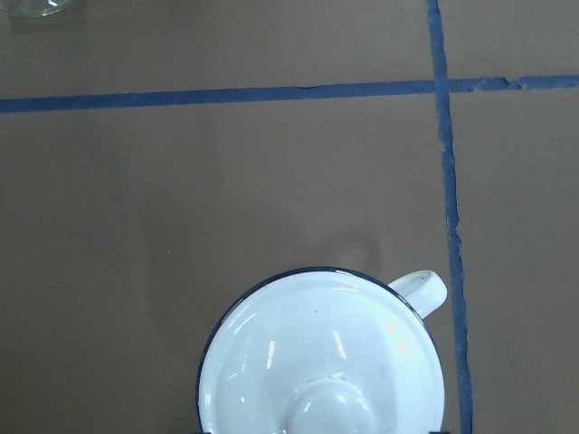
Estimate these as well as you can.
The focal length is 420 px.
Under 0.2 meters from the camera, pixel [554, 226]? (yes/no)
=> No
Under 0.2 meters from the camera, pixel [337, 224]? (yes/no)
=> No
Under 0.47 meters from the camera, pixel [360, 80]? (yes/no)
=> Yes
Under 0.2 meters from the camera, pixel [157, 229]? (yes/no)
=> No
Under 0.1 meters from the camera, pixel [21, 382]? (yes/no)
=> No
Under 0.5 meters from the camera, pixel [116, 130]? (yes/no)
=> Yes
